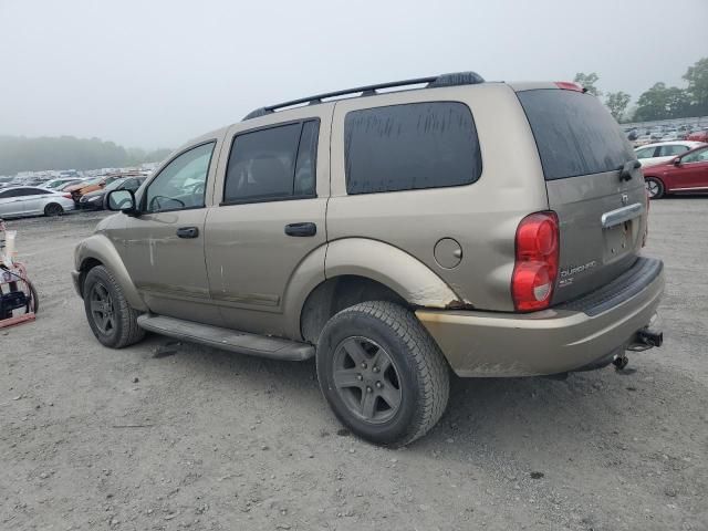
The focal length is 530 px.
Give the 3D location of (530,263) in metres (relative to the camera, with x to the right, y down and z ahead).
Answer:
(0.79, -0.01, 2.36)

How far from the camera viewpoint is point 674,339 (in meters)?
4.18

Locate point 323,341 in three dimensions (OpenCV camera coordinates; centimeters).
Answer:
(-17, 43, 300)

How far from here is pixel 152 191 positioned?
4250 mm

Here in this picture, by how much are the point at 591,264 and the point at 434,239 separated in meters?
0.80

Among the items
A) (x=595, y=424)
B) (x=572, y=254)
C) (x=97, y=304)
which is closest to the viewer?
(x=572, y=254)

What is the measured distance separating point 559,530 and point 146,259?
3.38 metres

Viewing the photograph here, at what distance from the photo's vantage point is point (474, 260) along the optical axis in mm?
2459

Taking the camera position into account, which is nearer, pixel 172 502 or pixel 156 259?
pixel 172 502

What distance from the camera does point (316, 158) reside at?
3123mm

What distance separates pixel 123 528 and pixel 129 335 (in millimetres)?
2526

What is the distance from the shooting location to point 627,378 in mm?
3570

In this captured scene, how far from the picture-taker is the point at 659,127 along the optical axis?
63312 mm

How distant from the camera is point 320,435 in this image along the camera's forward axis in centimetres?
310

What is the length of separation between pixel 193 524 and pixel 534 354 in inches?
67.9

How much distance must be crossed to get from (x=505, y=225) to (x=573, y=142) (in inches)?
28.0

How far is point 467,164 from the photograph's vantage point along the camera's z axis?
2.57 m

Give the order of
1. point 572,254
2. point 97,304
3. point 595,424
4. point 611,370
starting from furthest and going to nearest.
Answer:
point 97,304, point 611,370, point 595,424, point 572,254

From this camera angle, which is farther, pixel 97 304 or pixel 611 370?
pixel 97 304

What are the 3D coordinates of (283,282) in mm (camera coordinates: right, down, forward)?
(-428, 105, 3223)

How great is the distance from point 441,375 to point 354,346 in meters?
0.50

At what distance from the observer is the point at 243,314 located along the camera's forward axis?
358cm
